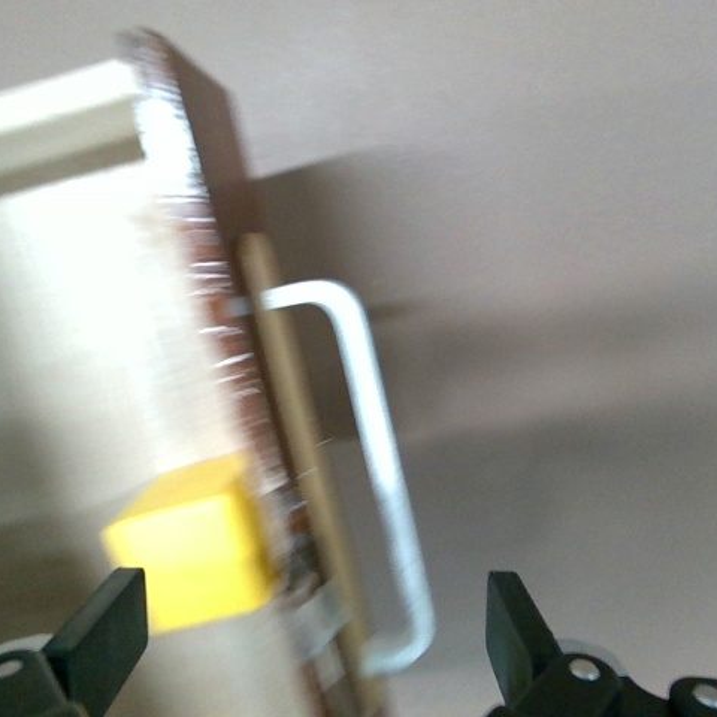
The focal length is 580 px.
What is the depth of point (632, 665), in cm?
39.8
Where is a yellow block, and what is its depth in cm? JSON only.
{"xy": [191, 531], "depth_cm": 21.8}
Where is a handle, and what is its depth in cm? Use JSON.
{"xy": [390, 653], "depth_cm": 23.6}
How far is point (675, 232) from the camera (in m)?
0.326
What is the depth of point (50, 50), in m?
0.349
